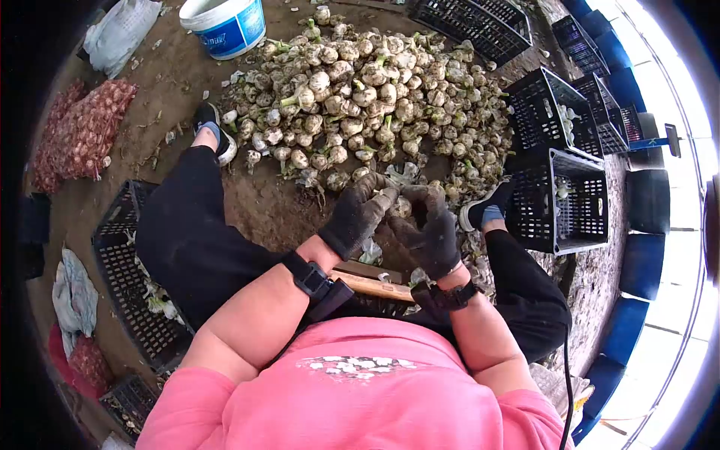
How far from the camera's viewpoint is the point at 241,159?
0.54 meters

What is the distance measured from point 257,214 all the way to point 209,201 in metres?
0.22

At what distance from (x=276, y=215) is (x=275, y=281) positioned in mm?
362

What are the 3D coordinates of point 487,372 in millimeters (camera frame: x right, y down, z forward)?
(175, 211, 267)

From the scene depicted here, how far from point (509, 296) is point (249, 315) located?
477 mm

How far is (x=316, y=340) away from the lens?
0.897ft

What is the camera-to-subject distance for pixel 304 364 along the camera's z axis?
18.9cm

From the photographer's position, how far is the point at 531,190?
0.58 m

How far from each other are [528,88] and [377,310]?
0.84 m

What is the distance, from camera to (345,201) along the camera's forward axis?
0.29 m

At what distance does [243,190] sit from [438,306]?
0.55m

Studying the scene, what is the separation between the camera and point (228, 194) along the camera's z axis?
1.796ft

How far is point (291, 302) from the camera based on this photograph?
0.859ft

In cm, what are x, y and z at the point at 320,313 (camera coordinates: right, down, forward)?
(-7.1, 11.3, 30.2)

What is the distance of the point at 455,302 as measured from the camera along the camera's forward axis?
0.31 m

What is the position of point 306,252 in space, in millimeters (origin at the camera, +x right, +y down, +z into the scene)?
(-79, 25, 275)

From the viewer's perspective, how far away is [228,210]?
0.55m
